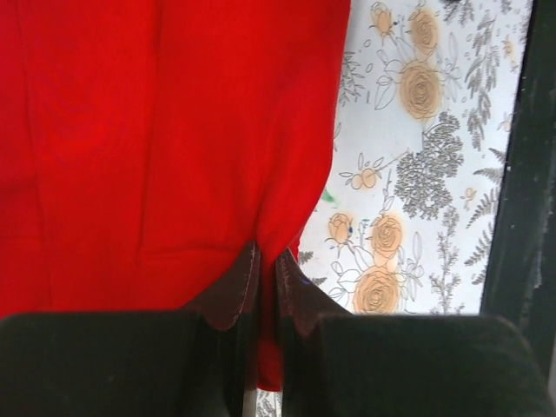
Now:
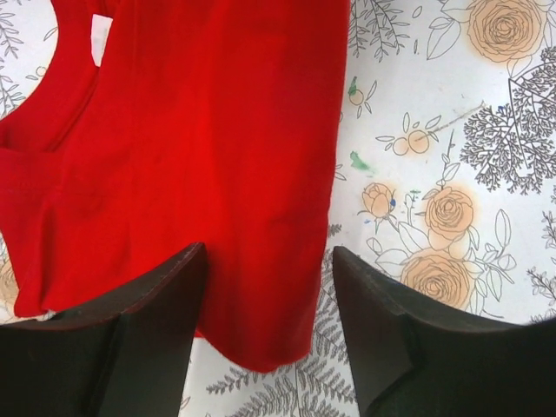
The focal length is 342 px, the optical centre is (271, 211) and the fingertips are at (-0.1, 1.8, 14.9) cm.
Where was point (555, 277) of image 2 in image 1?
[442, 279]
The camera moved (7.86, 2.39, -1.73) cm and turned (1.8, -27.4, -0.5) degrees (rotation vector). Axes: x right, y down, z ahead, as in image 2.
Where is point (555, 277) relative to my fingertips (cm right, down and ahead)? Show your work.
In image 1: (442, 279)
Lens distortion: small
With the camera's turn undone = (442, 279) rotated by (-1.8, 27.4, 0.5) degrees = (744, 333)
Disparity in x = 744 - 555 = 189 px
Pixels from centre = 744 - 271 = 473 px
Depth = (focal length * move right - pixels from centre * move ahead) / disparity = (342 * 7.86 - 473 * (-1.73)) / 189 = (2688.12 - (-818.29)) / 189 = 3506.41 / 189 = 18.6 cm
Right of the camera ~ 15.7 cm
Down from the camera ~ 3.6 cm
Offset = (right, down, depth) - fingertips = (15.7, 3.6, 18.6) - (-0.1, 1.8, 14.9) = (15.8, 1.8, 3.7) cm
Between the fingers? no
